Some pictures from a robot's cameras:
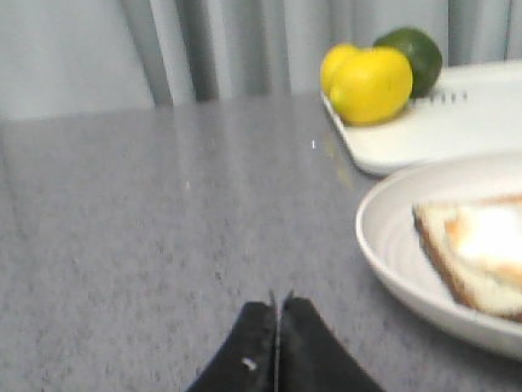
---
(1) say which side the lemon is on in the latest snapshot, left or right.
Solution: right
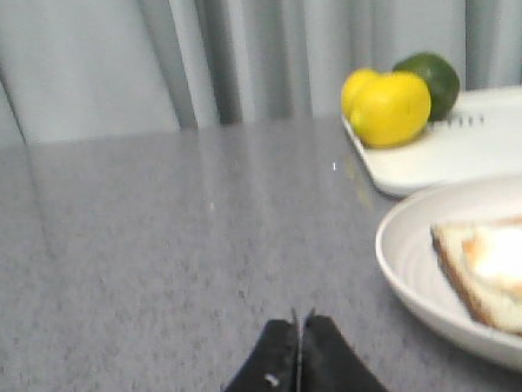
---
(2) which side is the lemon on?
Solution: right
